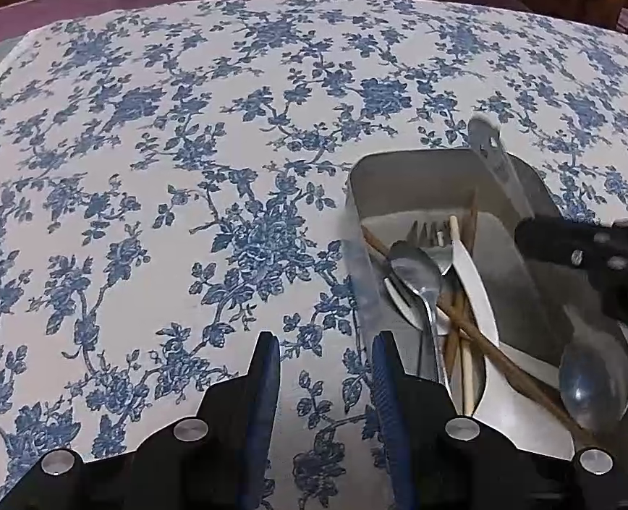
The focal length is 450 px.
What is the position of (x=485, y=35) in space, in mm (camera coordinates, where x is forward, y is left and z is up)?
(495, -221, 282)

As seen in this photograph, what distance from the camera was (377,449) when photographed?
0.204 metres

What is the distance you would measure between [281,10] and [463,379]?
1.640ft

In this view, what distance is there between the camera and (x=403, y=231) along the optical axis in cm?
28.4

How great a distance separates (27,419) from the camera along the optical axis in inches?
7.93

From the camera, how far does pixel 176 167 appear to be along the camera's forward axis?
320mm

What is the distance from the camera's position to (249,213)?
297 mm

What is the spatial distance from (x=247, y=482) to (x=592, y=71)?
24.09 inches

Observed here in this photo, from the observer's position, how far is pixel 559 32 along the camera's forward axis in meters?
0.541

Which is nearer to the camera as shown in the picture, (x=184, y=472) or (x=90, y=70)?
(x=184, y=472)

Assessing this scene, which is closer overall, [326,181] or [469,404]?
[469,404]

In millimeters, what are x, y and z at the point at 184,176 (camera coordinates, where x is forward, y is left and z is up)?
(314, 96, 57)

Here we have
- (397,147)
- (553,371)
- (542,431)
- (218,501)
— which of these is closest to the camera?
(218,501)

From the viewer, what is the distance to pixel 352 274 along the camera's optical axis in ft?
0.878

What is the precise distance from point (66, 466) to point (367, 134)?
0.328 m

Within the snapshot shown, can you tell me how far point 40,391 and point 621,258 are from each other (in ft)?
0.939

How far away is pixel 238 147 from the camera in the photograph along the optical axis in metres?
0.338
